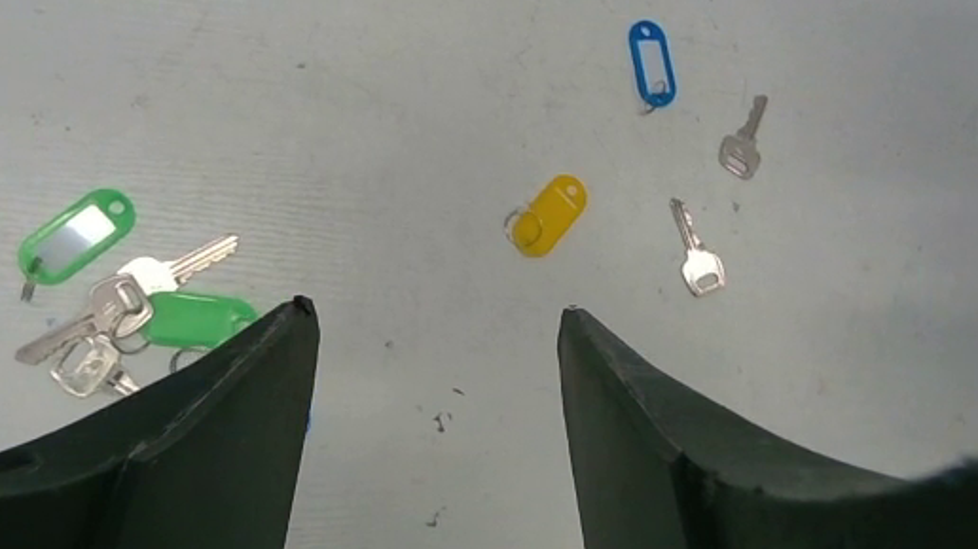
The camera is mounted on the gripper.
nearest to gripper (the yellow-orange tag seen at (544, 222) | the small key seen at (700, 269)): The yellow-orange tag.
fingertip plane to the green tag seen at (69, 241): 4.1 in.
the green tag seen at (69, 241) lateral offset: 6.1 in to the left.
